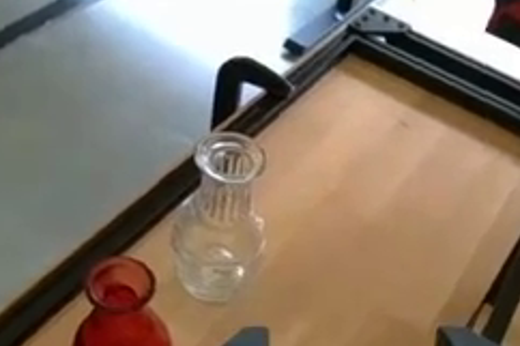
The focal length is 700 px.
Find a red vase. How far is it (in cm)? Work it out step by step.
Position in the image: (123, 334)
Opposite edges: (78, 328), (166, 328)
Size in the image = 166 - 78 = 88 px
True size ≈ 5.8 cm
Distance from the camera = focal length × true size / size in the image = 700 × 5.8 / 88 = 46.1 cm
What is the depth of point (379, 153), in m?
0.713
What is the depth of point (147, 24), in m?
2.284
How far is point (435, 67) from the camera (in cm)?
82.1
